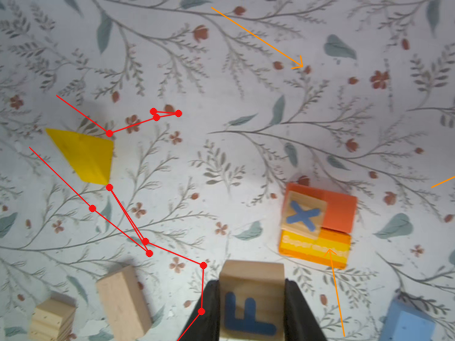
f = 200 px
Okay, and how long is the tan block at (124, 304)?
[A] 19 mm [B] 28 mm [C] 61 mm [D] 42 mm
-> C
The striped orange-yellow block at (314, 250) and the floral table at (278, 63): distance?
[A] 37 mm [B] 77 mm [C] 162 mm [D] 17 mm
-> C
